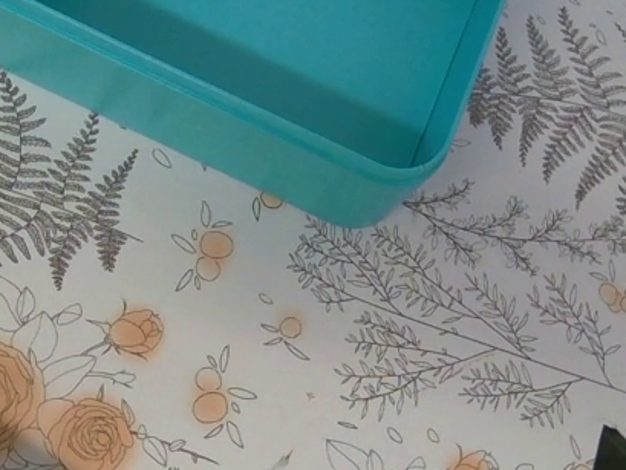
Looking at this photo, what's the depth of pixel (x=210, y=104)? No need to be exact.
=> 21 centimetres
Which is nearer in depth, pixel (x=469, y=195) or pixel (x=77, y=205)?
=> pixel (x=77, y=205)
From the viewpoint of this shot, is pixel (x=473, y=156) under 20 centimetres away? (Y/N)
=> N
distance from pixel (x=521, y=366) to pixel (x=77, y=205)? No need to be exact.
=> 19 centimetres
What's the depth of pixel (x=472, y=455) in this frame? No need to be exact.
=> 25 centimetres
Depth estimate for pixel (x=521, y=366), please. No need to be exact.
=> 27 centimetres
Compute the depth of pixel (x=239, y=417) in camera coordinates. No need to be exact.
=> 24 centimetres
